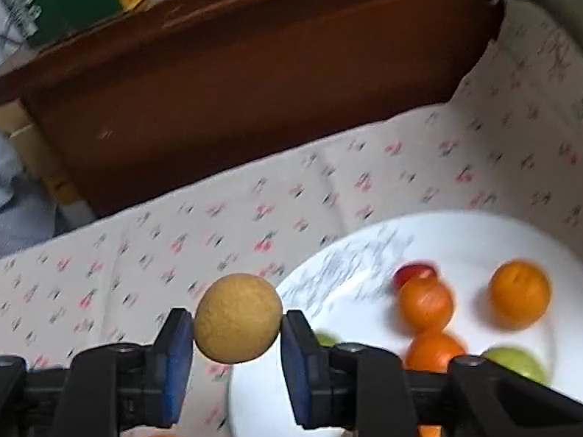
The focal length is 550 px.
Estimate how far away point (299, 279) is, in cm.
33.5
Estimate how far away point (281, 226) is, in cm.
40.0
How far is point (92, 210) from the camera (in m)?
0.574
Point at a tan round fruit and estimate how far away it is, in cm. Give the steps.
Location: (238, 319)
Endpoints: (224, 364), (250, 274)
Size in pixels = √((250 - 224)² + (364 - 274)²) = 94 px
Real size ≈ 2.6 cm
Depth = focal length × real size / size in pixels = 550 × 2.6 / 94 = 15.2 cm
